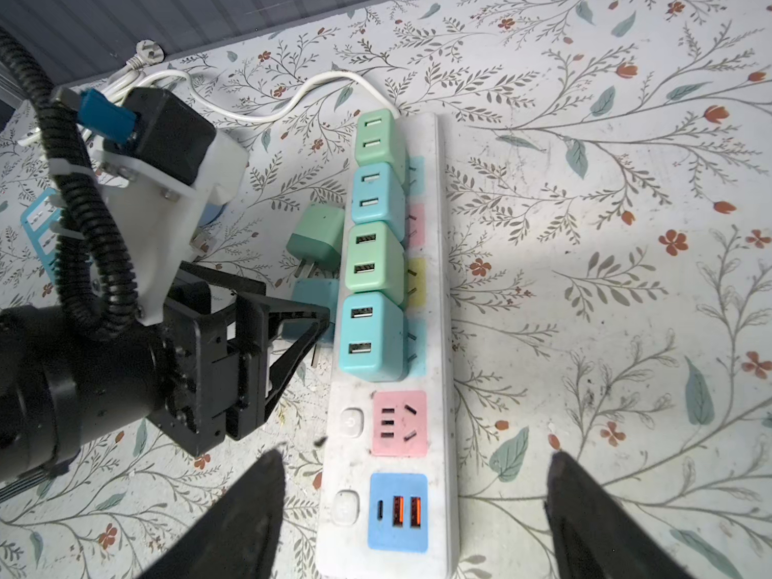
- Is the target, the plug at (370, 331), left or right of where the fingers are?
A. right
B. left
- B
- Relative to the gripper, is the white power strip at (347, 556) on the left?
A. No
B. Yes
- B
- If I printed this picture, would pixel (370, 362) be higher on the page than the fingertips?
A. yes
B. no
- A
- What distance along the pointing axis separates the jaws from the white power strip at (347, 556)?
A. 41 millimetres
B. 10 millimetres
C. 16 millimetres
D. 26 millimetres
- A
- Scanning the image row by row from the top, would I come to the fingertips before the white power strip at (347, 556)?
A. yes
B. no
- A
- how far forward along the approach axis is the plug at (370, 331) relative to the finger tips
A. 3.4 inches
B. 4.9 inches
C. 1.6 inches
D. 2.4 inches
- A
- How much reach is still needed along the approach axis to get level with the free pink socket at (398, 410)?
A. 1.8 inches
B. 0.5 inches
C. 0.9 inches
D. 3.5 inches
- D
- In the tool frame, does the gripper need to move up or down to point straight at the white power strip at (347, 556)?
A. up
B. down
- B
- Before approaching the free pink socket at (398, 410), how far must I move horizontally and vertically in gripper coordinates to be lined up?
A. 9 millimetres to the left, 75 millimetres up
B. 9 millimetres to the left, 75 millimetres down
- B
